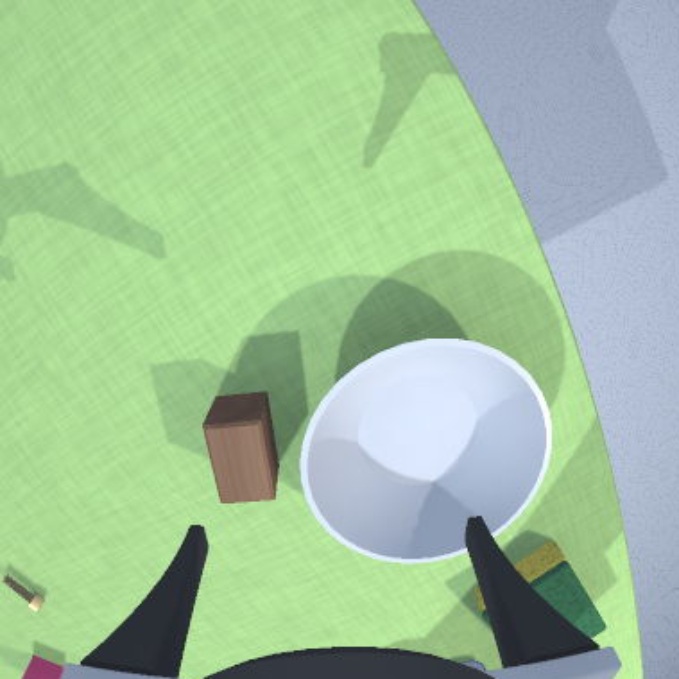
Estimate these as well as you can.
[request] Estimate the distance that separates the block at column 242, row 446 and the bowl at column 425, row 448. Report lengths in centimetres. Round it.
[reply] 9 centimetres or so.
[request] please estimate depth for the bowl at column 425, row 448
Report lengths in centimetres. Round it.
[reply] Looks like 24 centimetres.
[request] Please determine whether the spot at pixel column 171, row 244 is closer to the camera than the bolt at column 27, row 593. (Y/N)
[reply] Y
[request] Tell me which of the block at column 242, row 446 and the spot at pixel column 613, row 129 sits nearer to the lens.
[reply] The nearer one is the block at column 242, row 446.
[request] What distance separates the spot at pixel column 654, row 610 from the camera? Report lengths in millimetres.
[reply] That's 1595 millimetres.
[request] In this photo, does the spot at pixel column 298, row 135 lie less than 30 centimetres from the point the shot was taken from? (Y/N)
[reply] Y
